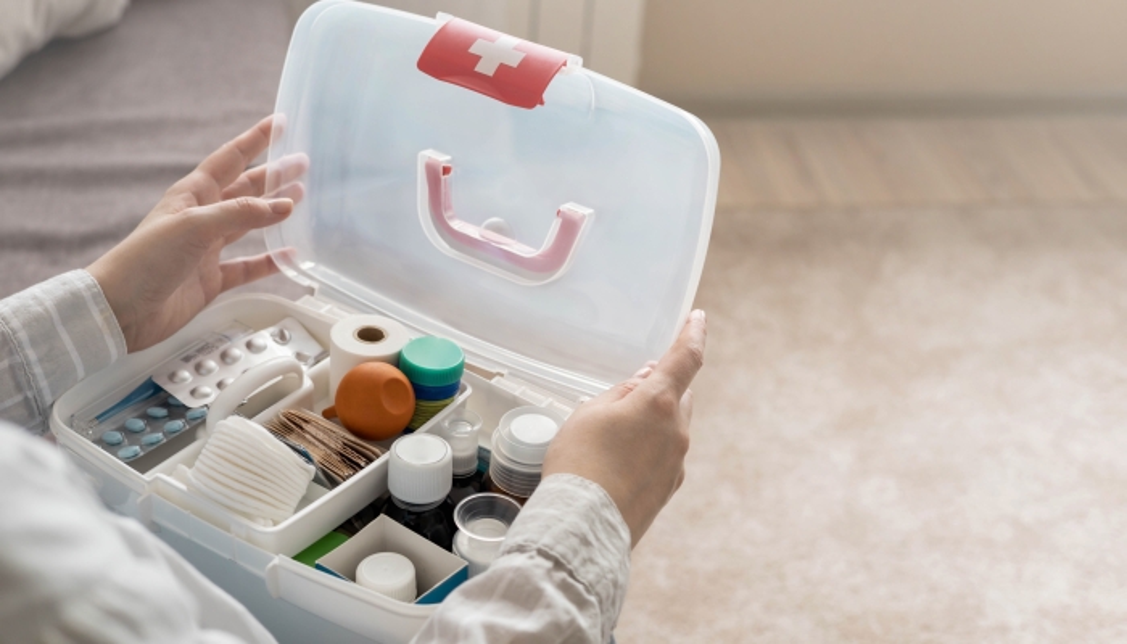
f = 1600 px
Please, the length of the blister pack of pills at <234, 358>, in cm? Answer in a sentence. I'd say 10.4 cm.
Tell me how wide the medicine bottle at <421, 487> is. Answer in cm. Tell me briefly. Around 3.4 cm, I'd say.
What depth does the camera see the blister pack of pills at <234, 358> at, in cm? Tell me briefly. Close to 102.6 cm.
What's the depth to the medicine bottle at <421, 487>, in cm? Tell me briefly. Somewhere near 91.2 cm.
